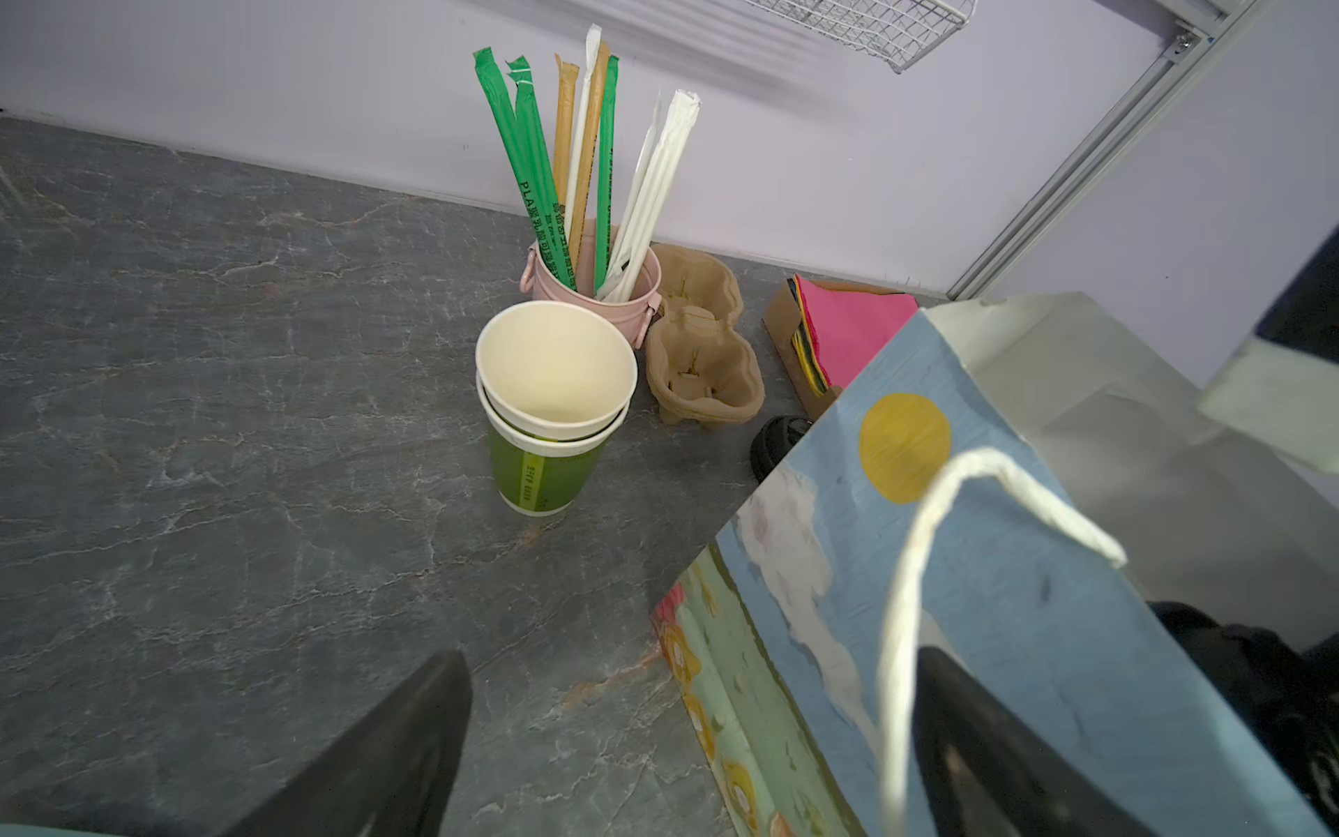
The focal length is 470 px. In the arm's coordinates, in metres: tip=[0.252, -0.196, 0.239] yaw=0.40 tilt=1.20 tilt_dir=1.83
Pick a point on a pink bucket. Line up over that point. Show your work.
Pink bucket: pixel (630, 315)
Where the gripper would land: (531, 789)
Error right in the image ≈ 0.010 m
Error up in the image ≈ 0.251 m
Image right, in the arm's axes = (cos(yaw), sin(yaw)) = (cos(0.40), sin(0.40)) = (0.921, 0.389)
Image up, in the arm's axes = (-sin(yaw), cos(yaw)) = (-0.389, 0.921)
Move = error right × image right + error up × image up = 0.010 × (0.921, 0.389) + 0.251 × (-0.389, 0.921) = (-0.088, 0.235) m
Goal = tip + move = (0.252, -0.196) + (-0.088, 0.235) = (0.164, 0.039) m
Distance to move = √((-0.088)² + 0.235²) = 0.251 m
Lined up already (within 0.02 m)? 0.251 ≥ 0.02, so no
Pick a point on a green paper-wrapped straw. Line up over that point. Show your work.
Green paper-wrapped straw: pixel (611, 74)
Where the gripper would land: (531, 789)
Error right in the image ≈ -0.040 m, ignoring height (the point only appears right of the landing spot because of the viewpoint)
Error up in the image ≈ 0.363 m
Image right, in the arm's axes = (cos(yaw), sin(yaw)) = (cos(0.40), sin(0.40)) = (0.921, 0.389)
Image up, in the arm's axes = (-sin(yaw), cos(yaw)) = (-0.389, 0.921)
Move = error right × image right + error up × image up = -0.040 × (0.921, 0.389) + 0.363 × (-0.389, 0.921) = (-0.178, 0.319) m
Goal = tip + move = (0.252, -0.196) + (-0.178, 0.319) = (0.074, 0.123) m
Distance to move = √((-0.178)² + 0.319²) = 0.365 m
Lined up already (within 0.02 m)? 0.365 ≥ 0.02, so no
